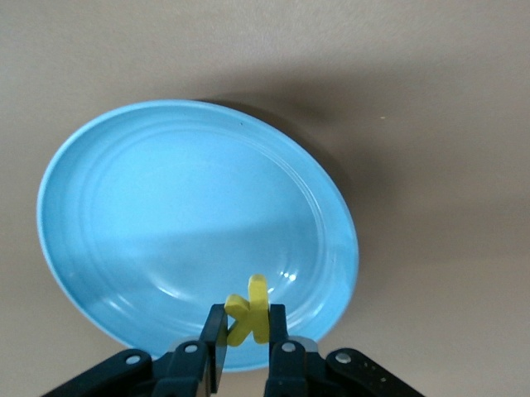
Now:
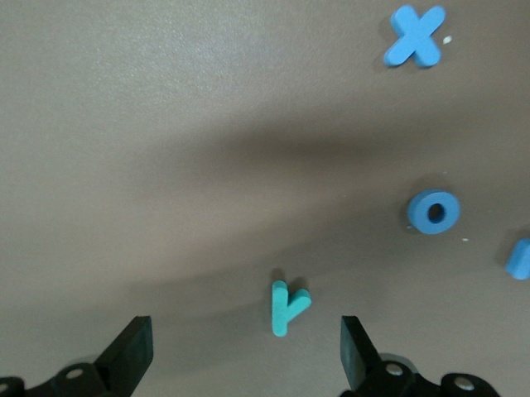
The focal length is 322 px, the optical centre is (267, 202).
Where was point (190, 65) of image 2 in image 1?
out of view
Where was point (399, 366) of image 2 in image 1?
on the gripper
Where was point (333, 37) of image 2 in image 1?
out of view
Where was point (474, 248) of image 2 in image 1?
out of view
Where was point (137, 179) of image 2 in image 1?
out of view
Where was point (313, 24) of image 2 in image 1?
out of view
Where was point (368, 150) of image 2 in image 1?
out of view
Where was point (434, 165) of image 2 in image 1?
out of view
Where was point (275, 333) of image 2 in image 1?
out of view
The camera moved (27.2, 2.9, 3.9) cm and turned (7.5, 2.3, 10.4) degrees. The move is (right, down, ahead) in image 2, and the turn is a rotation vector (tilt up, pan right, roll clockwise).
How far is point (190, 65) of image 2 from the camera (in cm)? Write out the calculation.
In image 1: out of view, so can't triangulate
Estimated depth ≈ 15.1 cm
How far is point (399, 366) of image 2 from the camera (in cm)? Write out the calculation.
In image 1: it moves with the camera, so can't triangulate
Estimated depth ≈ 10.4 cm
